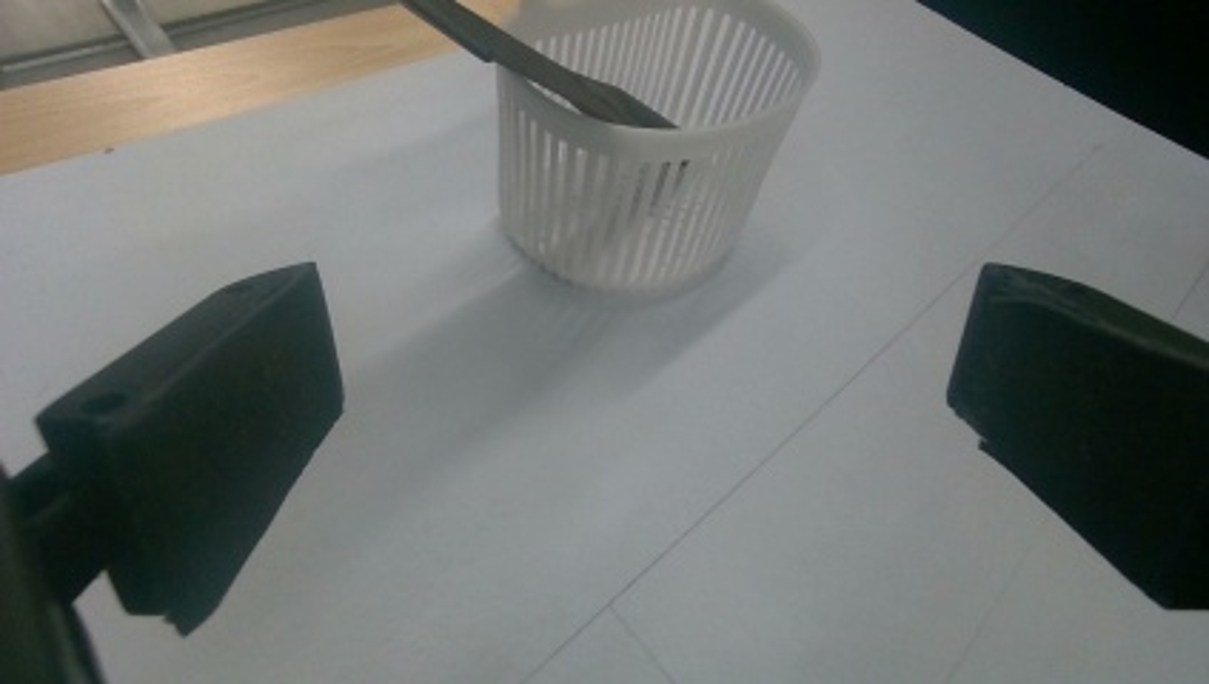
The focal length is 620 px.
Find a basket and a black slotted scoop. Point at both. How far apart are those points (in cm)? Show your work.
Basket: at (628, 200), depth ~ 22.9 cm
Black slotted scoop: at (460, 29), depth ~ 14.2 cm
Offset in the image plane ~ 4.6 cm
Depth offset = 22.9 - 14.2 = 8.7 cm
Distance = sqrt(offset in the image plane**2 + depth offset**2) = sqrt(4.6**2 + 8.7**2) = 9.8 cm
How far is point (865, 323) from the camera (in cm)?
29.9
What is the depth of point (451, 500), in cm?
21.6
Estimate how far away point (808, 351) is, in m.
0.283
